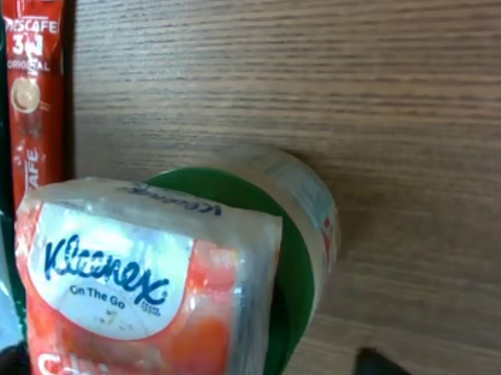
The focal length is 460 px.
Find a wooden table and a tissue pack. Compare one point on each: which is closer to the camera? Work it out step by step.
Wooden table: pixel (450, 89), depth ~ 15.3 cm
Tissue pack: pixel (146, 330), depth ~ 8.8 cm
Depths: 8.8 < 15.3
Closer to the camera: tissue pack
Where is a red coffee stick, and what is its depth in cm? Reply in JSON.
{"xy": [33, 77], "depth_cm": 21.4}
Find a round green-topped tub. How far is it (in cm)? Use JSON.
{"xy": [302, 232], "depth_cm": 12.5}
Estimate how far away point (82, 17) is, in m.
0.208
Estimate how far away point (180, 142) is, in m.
0.202
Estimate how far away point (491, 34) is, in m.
0.145
